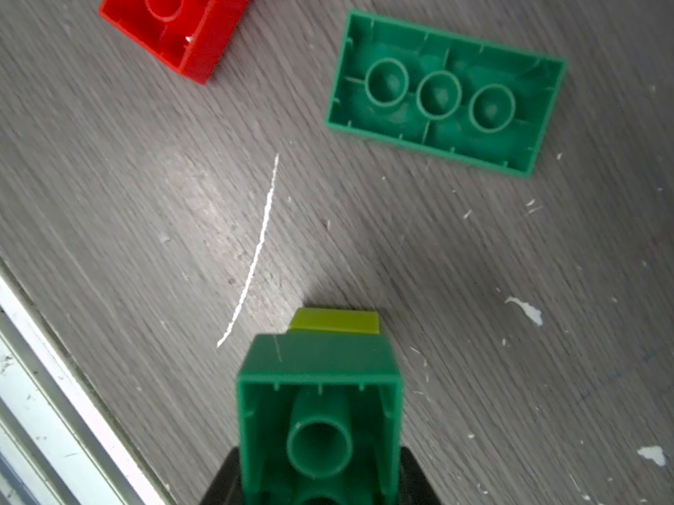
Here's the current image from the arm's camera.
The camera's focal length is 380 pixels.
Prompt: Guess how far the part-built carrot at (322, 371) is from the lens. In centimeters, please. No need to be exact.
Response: 7 centimeters

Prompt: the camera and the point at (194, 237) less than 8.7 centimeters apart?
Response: No

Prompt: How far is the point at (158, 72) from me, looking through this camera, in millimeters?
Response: 140 millimeters

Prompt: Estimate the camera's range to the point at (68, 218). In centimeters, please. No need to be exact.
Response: 15 centimeters

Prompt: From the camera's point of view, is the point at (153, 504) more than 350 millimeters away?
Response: No

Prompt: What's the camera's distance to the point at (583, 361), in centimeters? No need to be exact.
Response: 15 centimeters

